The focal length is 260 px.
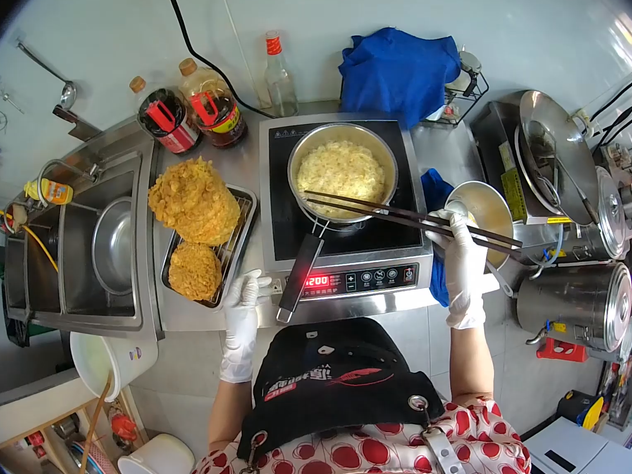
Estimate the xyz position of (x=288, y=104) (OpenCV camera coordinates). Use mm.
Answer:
(-81, -378, 652)

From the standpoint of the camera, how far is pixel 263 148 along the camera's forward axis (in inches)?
21.03

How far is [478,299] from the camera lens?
0.301m

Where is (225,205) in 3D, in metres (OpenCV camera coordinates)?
(-0.190, -0.067, 0.508)

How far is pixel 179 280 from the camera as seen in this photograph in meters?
0.542

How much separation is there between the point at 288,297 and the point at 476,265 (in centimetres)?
28.6

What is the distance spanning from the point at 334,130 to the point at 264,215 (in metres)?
0.223

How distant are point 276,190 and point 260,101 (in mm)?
324

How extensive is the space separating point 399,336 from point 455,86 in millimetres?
1260

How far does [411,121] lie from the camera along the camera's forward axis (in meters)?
0.575

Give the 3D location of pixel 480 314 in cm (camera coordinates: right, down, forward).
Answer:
(24.1, 11.1, 30.5)

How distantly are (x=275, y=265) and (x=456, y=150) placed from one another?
0.739 meters

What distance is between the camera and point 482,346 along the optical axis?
30.5 cm

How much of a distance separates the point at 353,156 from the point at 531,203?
1.883 ft

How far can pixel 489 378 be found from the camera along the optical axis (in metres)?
0.297

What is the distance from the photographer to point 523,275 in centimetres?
118.1

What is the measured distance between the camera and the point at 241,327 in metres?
0.350

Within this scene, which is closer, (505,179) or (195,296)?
(195,296)

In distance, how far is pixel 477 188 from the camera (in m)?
0.569
